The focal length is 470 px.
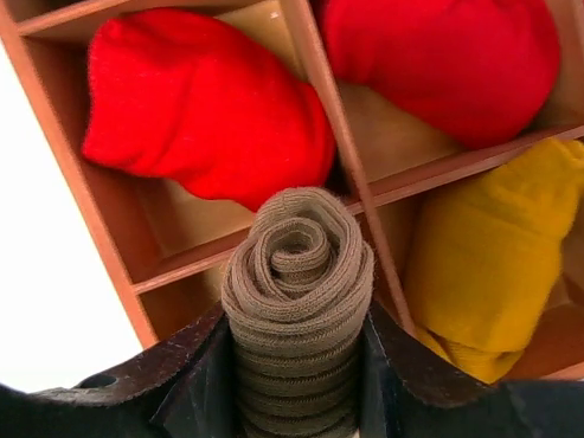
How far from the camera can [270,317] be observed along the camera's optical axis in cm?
10.5

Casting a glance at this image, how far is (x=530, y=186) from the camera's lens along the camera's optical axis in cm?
15.3

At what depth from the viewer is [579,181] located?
153mm

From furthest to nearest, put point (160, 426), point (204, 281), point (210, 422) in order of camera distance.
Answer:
point (204, 281) → point (210, 422) → point (160, 426)

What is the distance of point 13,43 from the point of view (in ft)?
0.47

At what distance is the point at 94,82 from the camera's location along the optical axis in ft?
0.48

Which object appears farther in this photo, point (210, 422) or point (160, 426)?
point (210, 422)

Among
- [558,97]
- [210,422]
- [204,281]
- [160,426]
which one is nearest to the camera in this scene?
[160,426]

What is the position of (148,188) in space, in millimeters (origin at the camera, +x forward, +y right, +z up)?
(194, -58, 12)

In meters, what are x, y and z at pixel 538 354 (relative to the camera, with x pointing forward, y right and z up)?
(0.180, 0.100, -0.055)

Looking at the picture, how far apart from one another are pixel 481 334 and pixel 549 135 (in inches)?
2.92

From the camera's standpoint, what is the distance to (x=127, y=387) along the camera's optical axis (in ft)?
0.24

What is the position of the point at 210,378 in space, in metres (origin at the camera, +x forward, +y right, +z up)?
(0.093, -0.016, -0.032)

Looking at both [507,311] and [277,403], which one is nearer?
[277,403]

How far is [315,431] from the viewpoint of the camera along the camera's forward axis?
0.11 meters

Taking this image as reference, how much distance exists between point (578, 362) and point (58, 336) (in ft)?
0.70

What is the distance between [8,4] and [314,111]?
0.10 metres

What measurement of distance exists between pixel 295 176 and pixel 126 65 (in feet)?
0.20

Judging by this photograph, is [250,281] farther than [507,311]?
No

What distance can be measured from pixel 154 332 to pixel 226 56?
3.73 inches

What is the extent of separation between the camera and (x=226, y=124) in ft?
0.50

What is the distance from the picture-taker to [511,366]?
175mm

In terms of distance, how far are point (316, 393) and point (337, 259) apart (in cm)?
3.3
